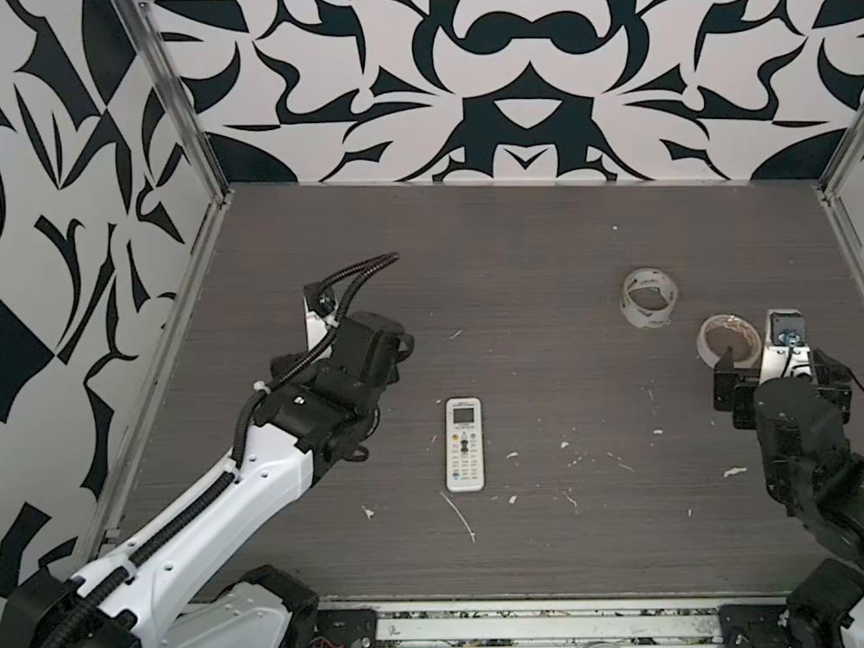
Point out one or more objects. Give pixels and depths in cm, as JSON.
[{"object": "large clear printed tape roll", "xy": [639, 317], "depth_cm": 100.8}]
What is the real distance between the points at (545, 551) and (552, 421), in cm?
17.8
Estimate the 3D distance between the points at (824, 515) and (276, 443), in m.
0.47
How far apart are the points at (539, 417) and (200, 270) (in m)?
0.68
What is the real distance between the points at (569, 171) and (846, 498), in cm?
81.7
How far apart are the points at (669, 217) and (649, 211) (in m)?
0.04
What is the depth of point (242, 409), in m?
0.57
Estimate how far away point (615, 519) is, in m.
0.85
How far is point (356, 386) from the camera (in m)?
0.62
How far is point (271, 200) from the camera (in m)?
1.22
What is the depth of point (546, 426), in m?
0.93
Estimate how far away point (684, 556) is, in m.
0.82
